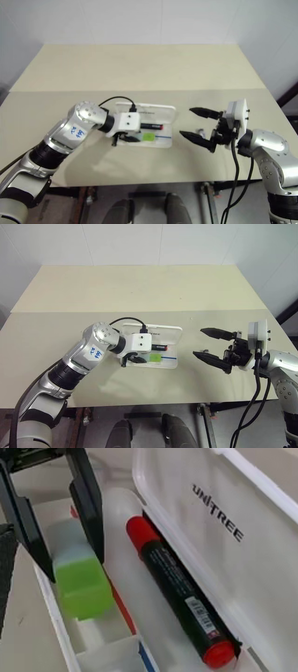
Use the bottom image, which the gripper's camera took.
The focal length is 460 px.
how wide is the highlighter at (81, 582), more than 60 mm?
No.

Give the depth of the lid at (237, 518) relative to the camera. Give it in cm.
About 24.5 cm from the camera.

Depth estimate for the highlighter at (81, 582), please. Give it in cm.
Maybe 25.8 cm.

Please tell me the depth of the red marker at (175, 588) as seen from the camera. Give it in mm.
261 mm.

